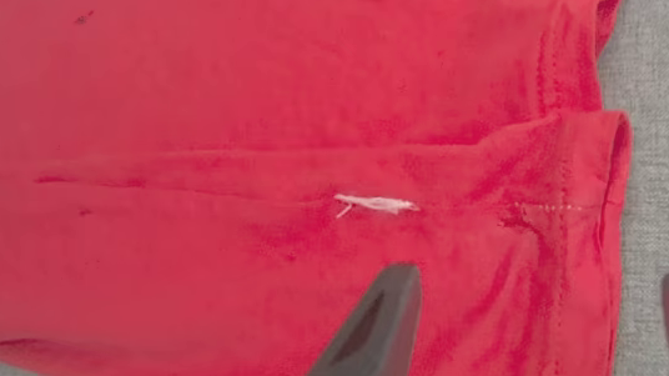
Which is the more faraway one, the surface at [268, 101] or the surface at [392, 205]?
Given the surface at [268, 101] and the surface at [392, 205], the farther one from the lens is the surface at [268, 101].
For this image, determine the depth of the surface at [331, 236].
In camera coordinates, the surface at [331, 236] has a depth of 19.2 centimetres.
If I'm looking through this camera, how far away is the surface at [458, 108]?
The camera's distance to the surface at [458, 108] comes out to 18.7 centimetres.
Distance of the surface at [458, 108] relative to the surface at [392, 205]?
The distance from the surface at [392, 205] to the surface at [458, 108] is 3.7 centimetres.
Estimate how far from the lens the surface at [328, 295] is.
The surface at [328, 295] is at a depth of 18.6 centimetres.
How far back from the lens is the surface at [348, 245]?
The camera sees the surface at [348, 245] at a depth of 18.8 centimetres.
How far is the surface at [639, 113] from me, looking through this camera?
The camera sees the surface at [639, 113] at a depth of 16.3 centimetres.
